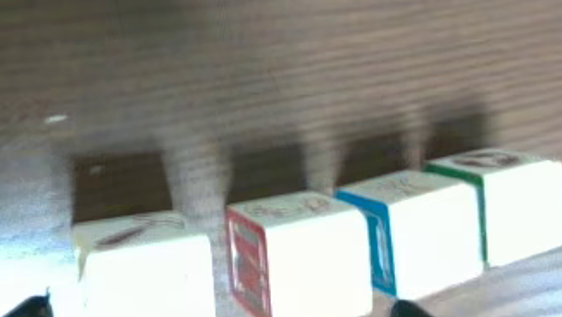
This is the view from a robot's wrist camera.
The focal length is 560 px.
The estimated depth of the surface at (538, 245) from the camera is 19.1 centimeters.
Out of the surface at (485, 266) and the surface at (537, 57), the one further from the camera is the surface at (537, 57).
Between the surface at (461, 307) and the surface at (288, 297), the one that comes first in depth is the surface at (288, 297).
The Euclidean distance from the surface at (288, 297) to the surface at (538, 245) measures 9.1 centimeters.
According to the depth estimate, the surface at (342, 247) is 15.5 centimeters from the camera.
